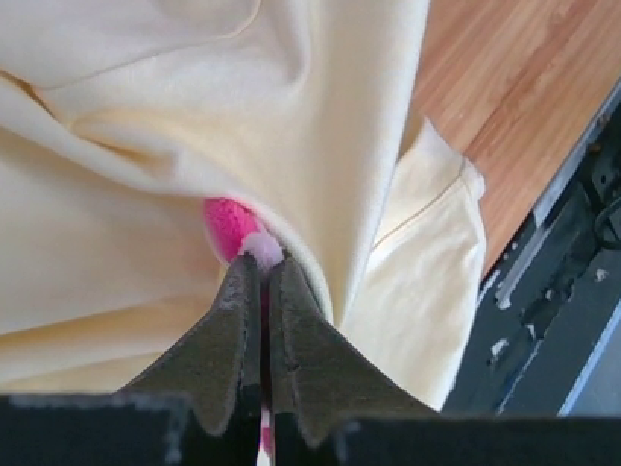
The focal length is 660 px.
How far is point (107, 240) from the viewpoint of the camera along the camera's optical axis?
22.3 centimetres

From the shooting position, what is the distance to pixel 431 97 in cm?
35.2

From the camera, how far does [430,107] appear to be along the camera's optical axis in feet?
1.152

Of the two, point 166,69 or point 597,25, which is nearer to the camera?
point 166,69

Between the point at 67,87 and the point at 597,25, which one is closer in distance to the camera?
the point at 67,87

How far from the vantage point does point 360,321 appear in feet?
1.047

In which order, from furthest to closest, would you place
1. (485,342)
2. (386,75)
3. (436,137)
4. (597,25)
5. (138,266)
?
(597,25) → (485,342) → (436,137) → (138,266) → (386,75)

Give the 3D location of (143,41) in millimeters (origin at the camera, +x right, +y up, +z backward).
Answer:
(-43, 49, -163)

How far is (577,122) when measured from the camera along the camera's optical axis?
43.8 centimetres

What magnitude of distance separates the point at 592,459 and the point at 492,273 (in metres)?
0.375

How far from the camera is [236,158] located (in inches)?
6.30

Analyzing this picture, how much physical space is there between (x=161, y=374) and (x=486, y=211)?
0.330 m

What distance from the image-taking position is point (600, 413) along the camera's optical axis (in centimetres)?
48.4

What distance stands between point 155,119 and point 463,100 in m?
0.245

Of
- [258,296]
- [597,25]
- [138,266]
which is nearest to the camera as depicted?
[258,296]

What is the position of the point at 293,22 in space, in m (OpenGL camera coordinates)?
(-0.004, 0.050, -0.154)

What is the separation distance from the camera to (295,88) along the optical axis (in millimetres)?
158

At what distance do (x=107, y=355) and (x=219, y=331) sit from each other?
5.68 inches

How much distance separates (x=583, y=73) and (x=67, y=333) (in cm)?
36.8

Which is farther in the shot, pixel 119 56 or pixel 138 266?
pixel 138 266

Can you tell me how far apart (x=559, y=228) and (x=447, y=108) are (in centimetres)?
13.2

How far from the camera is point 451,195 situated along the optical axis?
0.311m

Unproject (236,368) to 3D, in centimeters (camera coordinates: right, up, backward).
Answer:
(-1.0, -1.7, -8.6)
